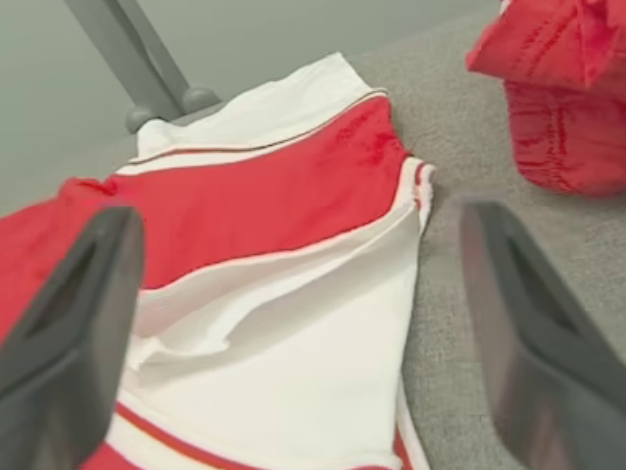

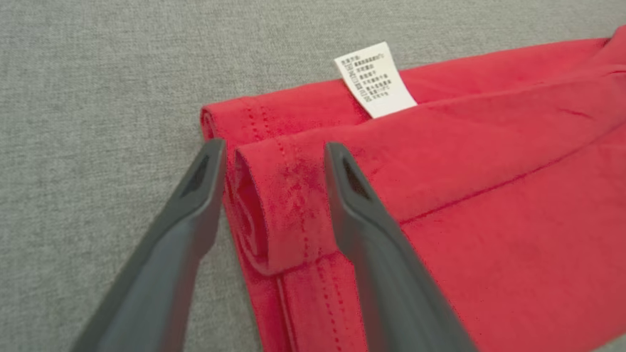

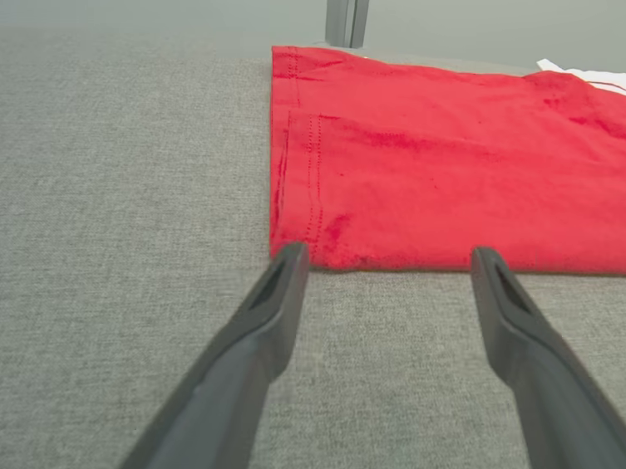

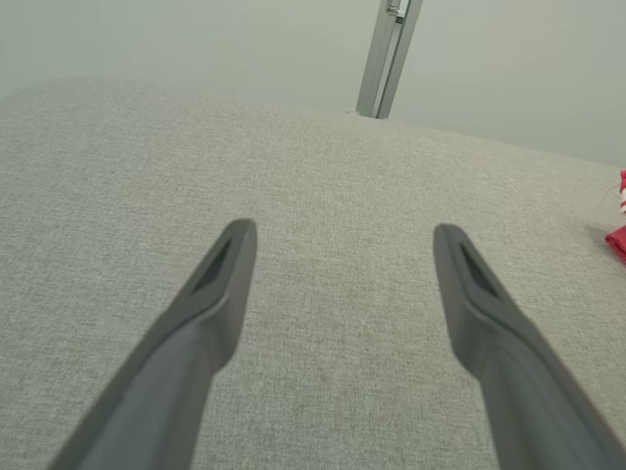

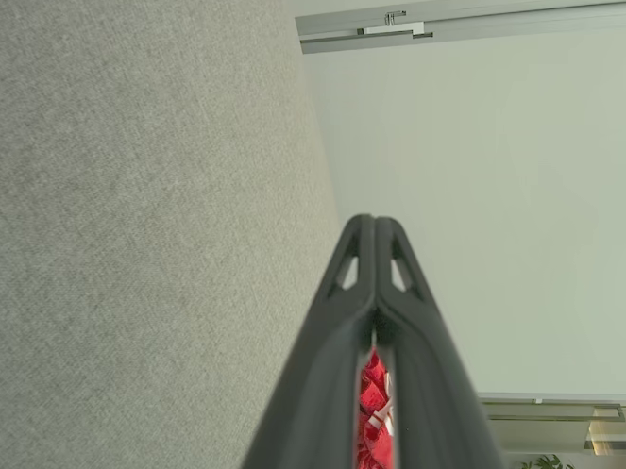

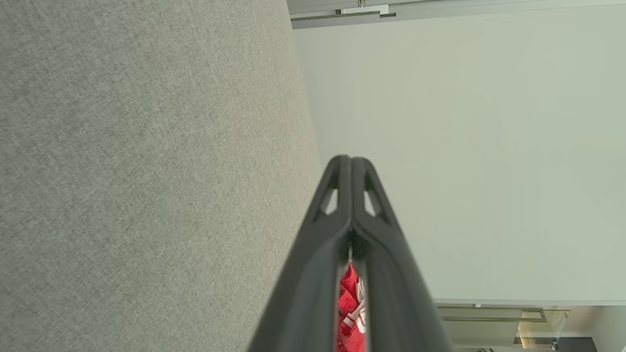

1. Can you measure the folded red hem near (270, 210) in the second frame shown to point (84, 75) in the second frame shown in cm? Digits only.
9.4
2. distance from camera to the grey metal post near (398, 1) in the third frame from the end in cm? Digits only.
66.4
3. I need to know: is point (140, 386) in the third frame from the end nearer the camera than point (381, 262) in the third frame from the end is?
Yep
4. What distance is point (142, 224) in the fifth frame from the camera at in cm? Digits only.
21.8
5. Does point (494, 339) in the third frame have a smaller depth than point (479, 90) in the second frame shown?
Yep
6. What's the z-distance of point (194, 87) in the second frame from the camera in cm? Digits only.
13.5
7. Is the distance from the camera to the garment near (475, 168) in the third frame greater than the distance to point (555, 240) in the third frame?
Yep
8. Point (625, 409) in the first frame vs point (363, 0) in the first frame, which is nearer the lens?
point (625, 409) in the first frame
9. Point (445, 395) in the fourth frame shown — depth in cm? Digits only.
22.0
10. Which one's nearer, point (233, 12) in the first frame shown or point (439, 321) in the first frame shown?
point (439, 321) in the first frame shown
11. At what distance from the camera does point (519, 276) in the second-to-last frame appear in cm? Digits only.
95.8
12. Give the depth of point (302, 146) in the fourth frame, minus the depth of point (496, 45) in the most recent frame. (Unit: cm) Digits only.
-33.1
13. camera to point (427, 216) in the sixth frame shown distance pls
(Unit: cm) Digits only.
101.3
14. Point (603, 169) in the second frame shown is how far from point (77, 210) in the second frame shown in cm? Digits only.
22.9
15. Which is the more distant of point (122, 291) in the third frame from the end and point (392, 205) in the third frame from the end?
point (392, 205) in the third frame from the end
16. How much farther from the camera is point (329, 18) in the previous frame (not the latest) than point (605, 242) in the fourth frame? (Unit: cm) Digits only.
37.6
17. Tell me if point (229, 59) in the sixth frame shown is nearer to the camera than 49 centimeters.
Yep
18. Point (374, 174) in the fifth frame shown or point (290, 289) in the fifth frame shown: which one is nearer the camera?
point (290, 289) in the fifth frame shown
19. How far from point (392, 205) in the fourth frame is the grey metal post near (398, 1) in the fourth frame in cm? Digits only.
48.5
